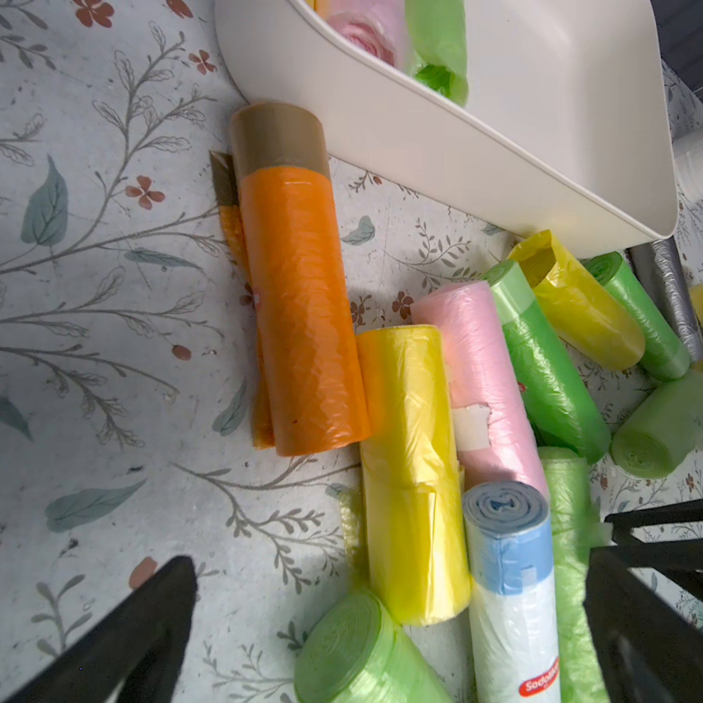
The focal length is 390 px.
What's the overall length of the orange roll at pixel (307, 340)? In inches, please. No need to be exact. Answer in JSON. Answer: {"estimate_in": 6}
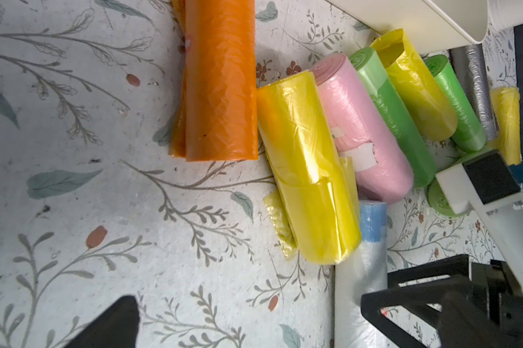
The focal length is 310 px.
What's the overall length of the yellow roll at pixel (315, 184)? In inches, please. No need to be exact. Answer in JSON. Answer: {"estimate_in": 5}
